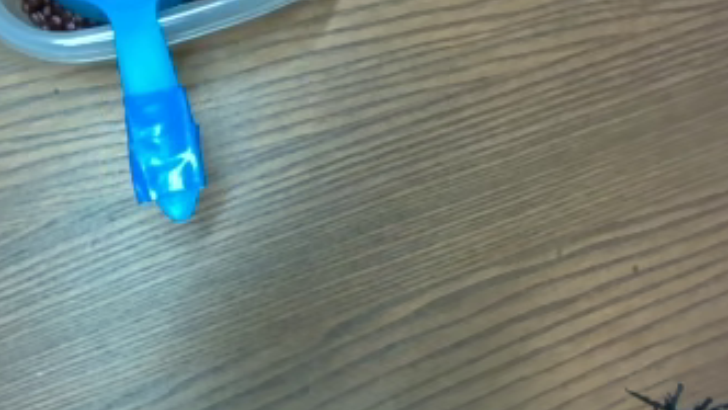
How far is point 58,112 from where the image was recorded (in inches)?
13.03

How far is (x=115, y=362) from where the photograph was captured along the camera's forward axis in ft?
1.098

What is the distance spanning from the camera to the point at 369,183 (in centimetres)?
36.2

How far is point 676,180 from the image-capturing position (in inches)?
15.68

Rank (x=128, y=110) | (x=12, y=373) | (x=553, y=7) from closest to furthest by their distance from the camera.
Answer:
(x=128, y=110), (x=12, y=373), (x=553, y=7)

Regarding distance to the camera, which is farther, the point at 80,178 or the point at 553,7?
the point at 553,7

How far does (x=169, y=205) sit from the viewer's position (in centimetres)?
26.0

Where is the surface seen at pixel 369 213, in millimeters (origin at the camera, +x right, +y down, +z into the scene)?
(2, 4, 362)

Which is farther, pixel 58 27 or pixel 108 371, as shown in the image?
pixel 108 371

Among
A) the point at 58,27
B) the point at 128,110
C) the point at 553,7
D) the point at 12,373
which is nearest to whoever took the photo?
the point at 128,110

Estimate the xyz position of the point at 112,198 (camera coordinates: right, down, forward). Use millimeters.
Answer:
(-122, -3, 336)

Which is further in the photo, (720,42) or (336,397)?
(720,42)

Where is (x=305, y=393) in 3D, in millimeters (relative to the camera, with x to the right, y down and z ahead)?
(-30, 94, 354)

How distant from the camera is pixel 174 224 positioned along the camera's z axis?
341 millimetres

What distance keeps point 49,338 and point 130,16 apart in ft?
0.534

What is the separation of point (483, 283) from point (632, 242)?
3.38 inches

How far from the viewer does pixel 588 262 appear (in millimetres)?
386

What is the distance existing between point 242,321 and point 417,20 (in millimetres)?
177

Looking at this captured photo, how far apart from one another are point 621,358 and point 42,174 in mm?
311

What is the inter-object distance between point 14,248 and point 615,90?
1.044 feet

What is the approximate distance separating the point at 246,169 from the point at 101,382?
0.124 m

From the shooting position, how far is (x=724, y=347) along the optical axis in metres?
0.402

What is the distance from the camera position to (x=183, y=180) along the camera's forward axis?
0.258 meters
